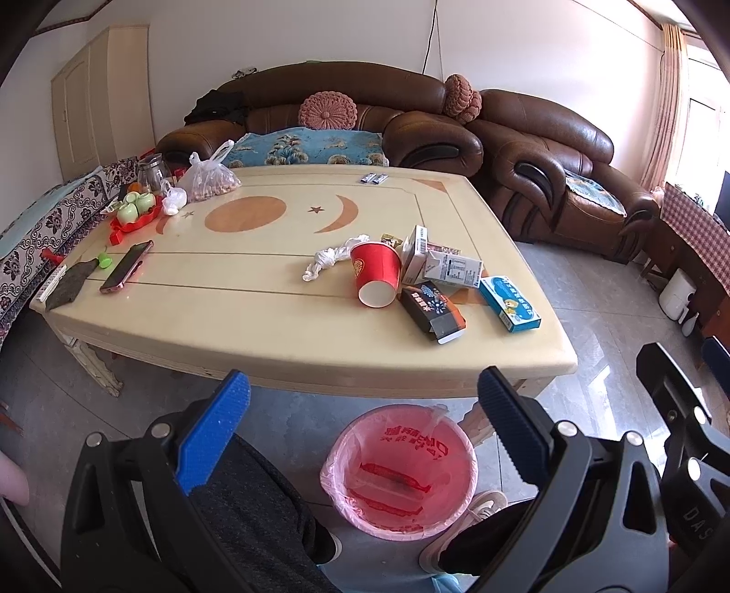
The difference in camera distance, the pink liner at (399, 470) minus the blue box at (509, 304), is 21.0 cm.
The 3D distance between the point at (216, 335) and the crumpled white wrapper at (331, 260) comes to 21.3 cm.
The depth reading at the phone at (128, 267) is 42.3 cm.
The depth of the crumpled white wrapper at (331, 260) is 44.9 cm.
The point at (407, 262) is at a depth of 43.7 cm.
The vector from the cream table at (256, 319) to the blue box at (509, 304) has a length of 37.7 cm.
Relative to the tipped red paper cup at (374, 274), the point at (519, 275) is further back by 10.8 cm.
